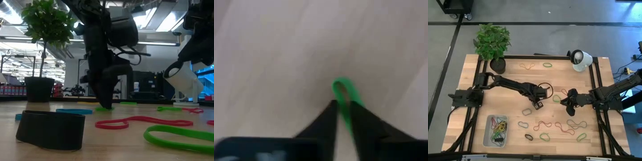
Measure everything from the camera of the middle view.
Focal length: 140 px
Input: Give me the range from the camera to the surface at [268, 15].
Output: Approx. 9.5 centimetres.
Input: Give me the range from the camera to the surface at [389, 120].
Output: Approx. 10.0 centimetres.
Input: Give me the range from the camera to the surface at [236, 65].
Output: Approx. 10.0 centimetres.
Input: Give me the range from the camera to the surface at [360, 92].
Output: Approx. 9.9 centimetres.
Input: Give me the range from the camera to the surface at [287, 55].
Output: Approx. 9.8 centimetres.
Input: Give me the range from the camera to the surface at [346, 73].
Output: Approx. 9.7 centimetres.
